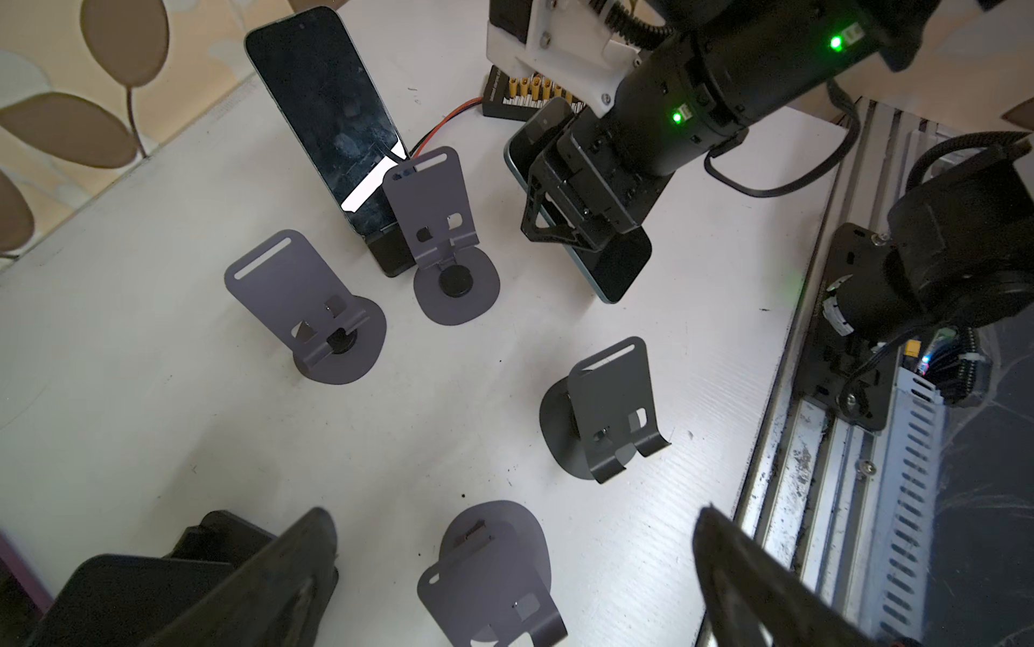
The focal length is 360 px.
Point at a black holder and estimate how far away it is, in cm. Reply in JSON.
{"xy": [425, 190], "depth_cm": 27.0}
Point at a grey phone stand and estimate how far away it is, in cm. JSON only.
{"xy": [332, 327], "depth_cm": 28.5}
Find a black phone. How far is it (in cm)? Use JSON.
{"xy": [303, 55], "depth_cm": 26.2}
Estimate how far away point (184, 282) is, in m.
0.362
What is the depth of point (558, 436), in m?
0.303
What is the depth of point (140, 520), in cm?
28.1
